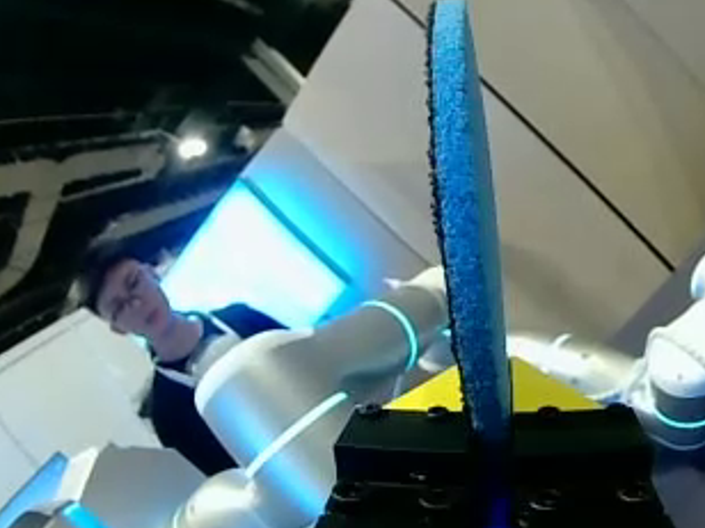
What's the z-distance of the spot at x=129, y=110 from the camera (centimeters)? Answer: About 534.0 cm from the camera.
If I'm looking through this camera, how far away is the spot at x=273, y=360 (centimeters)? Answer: Its depth is about 42.4 cm.
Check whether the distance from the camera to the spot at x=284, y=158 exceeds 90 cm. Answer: yes
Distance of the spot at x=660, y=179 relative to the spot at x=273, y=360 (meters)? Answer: It's about 1.690 m.
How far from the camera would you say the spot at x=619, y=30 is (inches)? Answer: The camera is 58.8 in from the spot at x=619, y=30.
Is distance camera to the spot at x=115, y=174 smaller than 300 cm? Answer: no
